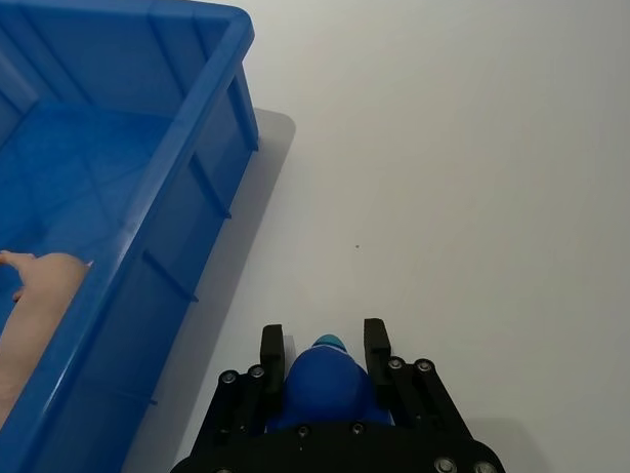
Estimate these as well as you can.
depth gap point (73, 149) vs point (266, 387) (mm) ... 103
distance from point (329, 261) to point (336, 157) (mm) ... 66
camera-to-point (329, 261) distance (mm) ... 203
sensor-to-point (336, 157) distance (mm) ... 234
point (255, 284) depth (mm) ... 199
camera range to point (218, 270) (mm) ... 203
